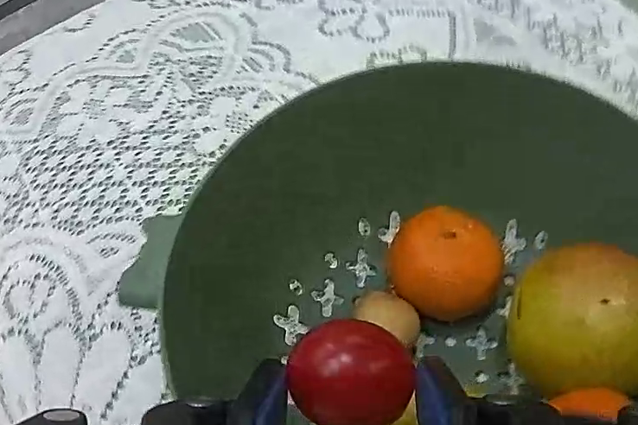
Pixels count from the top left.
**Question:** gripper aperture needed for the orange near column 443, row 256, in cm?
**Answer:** Around 4.6 centimeters across.

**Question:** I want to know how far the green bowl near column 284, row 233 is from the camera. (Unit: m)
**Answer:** Somewhere near 0.259 meters.

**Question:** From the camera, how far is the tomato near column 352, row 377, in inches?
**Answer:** Maybe 5.8 inches.

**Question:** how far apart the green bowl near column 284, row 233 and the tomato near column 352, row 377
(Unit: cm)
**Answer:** approx 11.9 centimeters

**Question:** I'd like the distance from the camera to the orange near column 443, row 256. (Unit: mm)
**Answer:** Its depth is about 249 millimeters.

